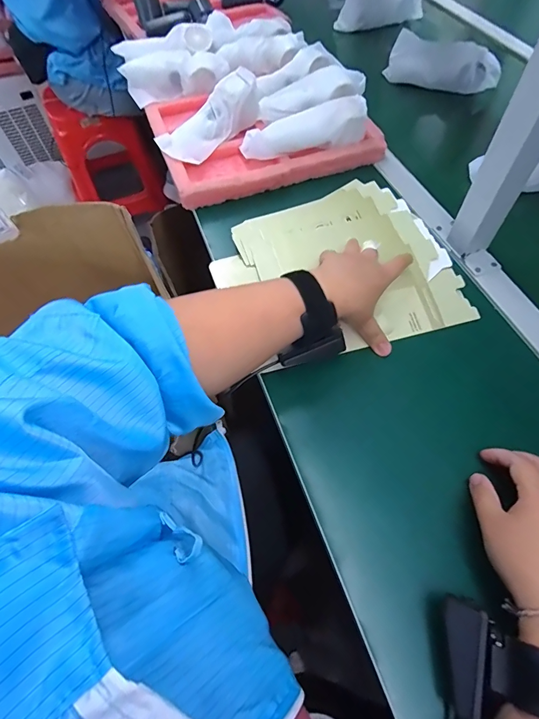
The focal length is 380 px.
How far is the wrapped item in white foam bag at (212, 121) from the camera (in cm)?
59.5
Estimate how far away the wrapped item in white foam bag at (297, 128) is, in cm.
57.5
